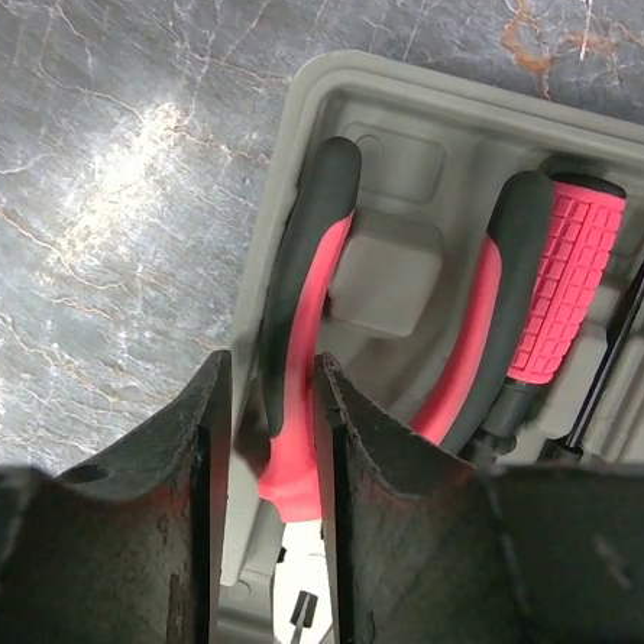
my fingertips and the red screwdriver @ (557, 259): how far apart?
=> 7.8 centimeters
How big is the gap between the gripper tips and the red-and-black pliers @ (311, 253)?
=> 3.2 centimeters
